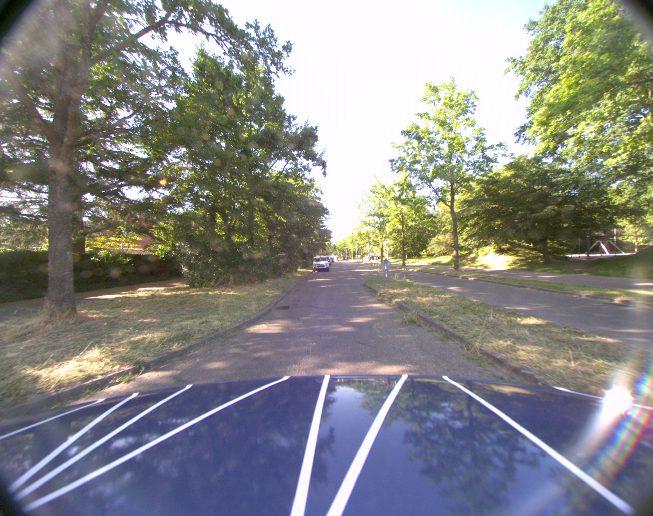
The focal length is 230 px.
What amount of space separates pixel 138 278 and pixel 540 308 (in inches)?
894

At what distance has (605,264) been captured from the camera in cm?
1528

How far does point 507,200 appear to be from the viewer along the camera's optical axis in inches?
647

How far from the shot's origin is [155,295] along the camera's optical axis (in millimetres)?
10471

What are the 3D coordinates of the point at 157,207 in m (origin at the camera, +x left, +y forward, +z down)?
(6.73, 9.07, -2.08)

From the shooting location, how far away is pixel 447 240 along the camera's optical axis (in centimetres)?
3361

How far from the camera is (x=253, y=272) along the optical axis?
483 inches

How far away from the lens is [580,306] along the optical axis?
278 inches

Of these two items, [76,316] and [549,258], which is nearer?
[76,316]

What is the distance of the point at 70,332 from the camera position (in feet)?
16.0

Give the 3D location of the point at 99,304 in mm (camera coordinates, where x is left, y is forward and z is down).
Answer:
(8585, 8628, 1651)

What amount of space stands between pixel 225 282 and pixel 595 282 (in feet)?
59.0

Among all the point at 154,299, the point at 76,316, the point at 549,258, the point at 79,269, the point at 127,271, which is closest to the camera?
the point at 76,316

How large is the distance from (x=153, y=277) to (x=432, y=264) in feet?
104

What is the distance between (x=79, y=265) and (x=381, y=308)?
1758 cm

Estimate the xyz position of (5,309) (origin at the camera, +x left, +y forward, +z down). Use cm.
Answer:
(1185, 843, 177)

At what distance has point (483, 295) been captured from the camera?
29.9 ft

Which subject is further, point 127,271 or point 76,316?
point 127,271

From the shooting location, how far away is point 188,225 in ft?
27.7

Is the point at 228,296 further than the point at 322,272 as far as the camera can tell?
No

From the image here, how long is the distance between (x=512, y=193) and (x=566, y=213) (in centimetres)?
371

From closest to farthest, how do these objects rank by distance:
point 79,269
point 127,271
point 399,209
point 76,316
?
point 76,316 → point 79,269 → point 127,271 → point 399,209

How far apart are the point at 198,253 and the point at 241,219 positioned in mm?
2777
